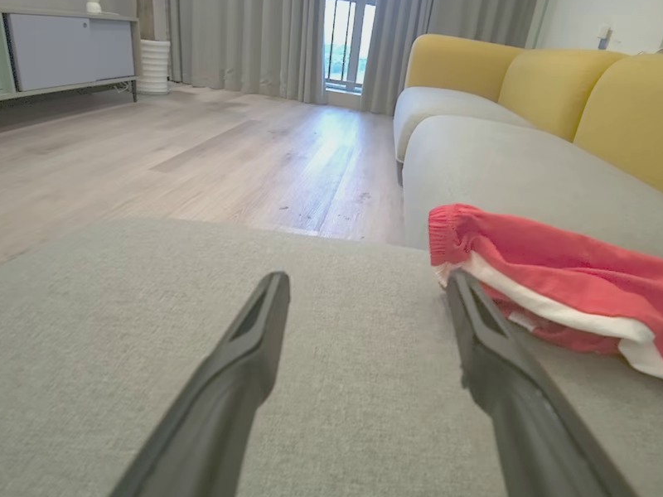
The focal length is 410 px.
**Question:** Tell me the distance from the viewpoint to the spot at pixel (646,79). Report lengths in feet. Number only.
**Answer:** 3.6

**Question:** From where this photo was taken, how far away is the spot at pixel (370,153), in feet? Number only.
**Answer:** 7.3

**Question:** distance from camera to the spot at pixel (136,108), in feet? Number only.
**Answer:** 8.2

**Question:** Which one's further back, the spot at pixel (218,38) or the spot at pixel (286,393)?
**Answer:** spot at pixel (218,38)

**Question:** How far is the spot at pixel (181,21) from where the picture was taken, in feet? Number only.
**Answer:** 11.1

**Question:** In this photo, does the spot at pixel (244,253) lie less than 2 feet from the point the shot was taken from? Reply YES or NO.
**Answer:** YES

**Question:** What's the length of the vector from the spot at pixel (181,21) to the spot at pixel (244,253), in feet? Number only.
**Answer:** 12.2

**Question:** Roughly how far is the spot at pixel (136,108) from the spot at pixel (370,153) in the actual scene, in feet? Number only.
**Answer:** 4.7

